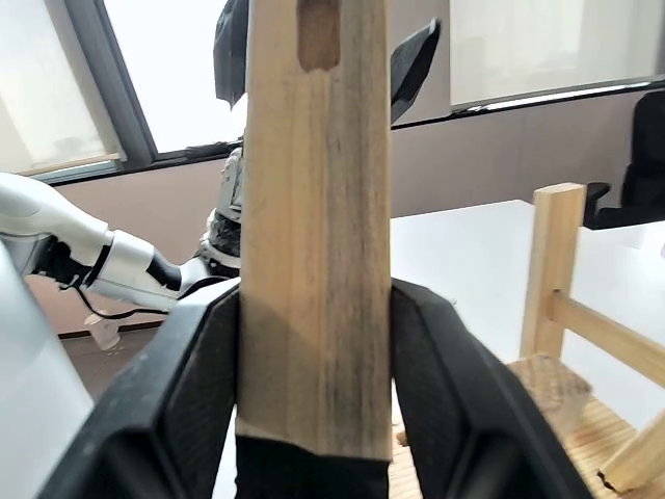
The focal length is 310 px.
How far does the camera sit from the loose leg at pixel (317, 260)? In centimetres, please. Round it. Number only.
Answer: 8
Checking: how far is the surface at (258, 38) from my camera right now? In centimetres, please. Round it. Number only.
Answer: 9
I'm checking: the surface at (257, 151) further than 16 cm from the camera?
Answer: No.
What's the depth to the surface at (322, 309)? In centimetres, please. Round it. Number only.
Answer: 8
